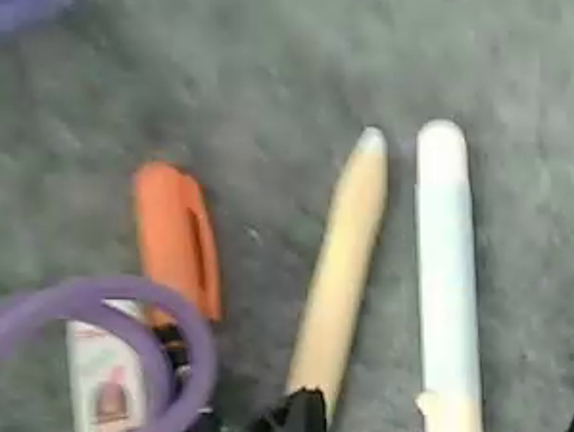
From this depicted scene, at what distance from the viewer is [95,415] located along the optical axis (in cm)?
19.6

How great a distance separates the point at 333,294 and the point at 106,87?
0.085m

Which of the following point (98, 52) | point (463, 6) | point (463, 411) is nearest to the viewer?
point (463, 411)

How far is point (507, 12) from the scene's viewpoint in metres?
0.211

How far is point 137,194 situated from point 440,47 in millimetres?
83

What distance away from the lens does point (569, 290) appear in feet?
0.617

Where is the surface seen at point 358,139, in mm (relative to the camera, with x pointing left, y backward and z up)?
(-17, -212, 19)

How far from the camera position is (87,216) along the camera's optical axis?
225 millimetres

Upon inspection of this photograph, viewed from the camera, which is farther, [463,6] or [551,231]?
[463,6]

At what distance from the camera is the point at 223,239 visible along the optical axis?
0.214 meters

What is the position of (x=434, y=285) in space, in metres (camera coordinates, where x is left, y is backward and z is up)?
(-0.033, -0.190, -0.015)

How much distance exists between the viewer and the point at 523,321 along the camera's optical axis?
189 millimetres

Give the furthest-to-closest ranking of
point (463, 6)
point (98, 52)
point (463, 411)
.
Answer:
point (98, 52), point (463, 6), point (463, 411)

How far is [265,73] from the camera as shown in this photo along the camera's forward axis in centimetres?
22.3

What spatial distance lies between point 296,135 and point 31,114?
71 mm

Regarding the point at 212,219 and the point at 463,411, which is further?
the point at 212,219

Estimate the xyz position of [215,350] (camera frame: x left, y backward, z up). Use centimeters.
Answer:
(1.7, -20.7, -3.2)

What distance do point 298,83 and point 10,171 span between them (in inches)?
3.05

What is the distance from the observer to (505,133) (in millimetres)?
202

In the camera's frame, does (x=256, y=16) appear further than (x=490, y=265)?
Yes

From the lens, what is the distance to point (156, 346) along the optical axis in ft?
0.620

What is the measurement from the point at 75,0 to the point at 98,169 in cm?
4.9

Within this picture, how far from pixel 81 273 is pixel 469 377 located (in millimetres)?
99
